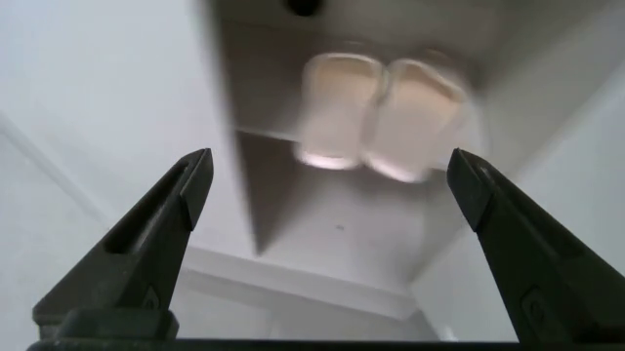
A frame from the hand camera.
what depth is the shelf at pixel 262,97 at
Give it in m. 0.401 metres
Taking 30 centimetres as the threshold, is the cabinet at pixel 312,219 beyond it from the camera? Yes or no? Yes
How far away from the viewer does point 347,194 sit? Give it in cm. 58.6 centimetres
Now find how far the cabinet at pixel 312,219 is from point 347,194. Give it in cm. 8.3 centimetres
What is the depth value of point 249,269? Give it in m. 0.614 metres
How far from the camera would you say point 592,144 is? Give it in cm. 20.5 centimetres
